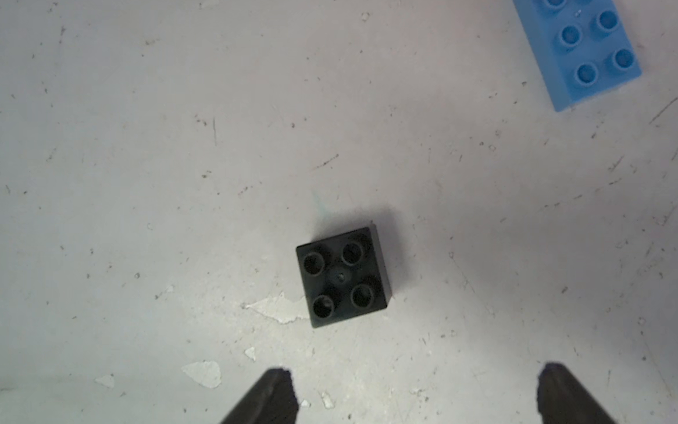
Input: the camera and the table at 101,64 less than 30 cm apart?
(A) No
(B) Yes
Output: (B) Yes
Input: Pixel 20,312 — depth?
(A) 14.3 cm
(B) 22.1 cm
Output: (B) 22.1 cm
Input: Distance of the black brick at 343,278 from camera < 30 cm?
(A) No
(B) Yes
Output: (B) Yes
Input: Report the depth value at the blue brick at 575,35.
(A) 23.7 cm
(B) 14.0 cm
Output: (B) 14.0 cm
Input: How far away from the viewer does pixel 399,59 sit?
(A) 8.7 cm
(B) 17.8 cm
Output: (B) 17.8 cm
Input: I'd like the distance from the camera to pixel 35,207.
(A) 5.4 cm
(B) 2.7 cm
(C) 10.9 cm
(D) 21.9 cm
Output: (D) 21.9 cm
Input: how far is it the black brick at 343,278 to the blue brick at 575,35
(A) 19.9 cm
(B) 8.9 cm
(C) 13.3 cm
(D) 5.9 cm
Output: (C) 13.3 cm
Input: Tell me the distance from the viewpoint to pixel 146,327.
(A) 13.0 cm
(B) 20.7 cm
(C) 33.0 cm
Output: (B) 20.7 cm
